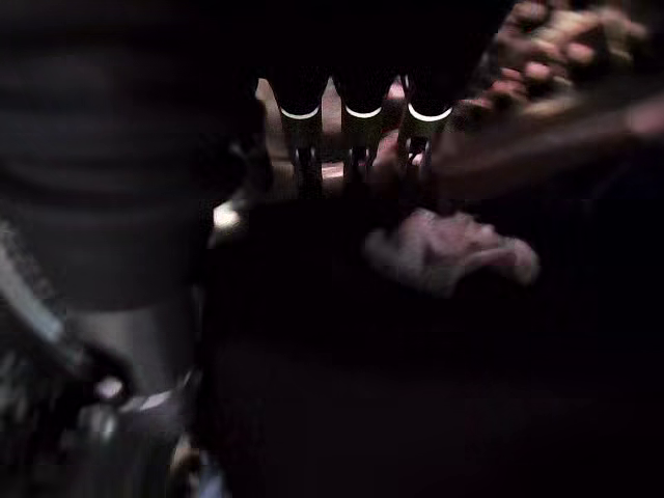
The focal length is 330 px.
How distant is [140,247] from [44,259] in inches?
0.87

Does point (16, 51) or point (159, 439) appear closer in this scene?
point (16, 51)

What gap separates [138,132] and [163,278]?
0.044 metres

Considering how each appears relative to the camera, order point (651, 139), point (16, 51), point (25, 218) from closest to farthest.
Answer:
1. point (16, 51)
2. point (25, 218)
3. point (651, 139)

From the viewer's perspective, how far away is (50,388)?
0.143 m

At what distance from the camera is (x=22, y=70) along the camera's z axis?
47 mm

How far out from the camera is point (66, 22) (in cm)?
4.4

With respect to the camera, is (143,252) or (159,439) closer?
(143,252)

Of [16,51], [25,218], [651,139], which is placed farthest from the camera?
[651,139]

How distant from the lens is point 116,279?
8.6cm

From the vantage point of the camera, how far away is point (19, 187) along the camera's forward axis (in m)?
0.062

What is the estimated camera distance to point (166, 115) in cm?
6.1

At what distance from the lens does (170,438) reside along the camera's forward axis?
0.130m

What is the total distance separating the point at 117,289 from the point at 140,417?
5.5 cm

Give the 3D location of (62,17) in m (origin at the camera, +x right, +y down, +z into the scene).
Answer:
(-0.034, -0.033, 0.043)

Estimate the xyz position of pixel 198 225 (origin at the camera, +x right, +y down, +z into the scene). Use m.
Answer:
(-0.031, -0.010, 0.086)

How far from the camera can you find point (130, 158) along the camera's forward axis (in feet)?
0.209

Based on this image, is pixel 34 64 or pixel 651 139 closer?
pixel 34 64

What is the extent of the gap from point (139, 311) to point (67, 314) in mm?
20

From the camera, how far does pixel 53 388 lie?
0.465 feet

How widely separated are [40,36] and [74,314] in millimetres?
74

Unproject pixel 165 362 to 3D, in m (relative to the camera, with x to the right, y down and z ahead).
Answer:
(-0.050, 0.032, 0.109)

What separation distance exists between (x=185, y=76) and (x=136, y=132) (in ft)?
0.045
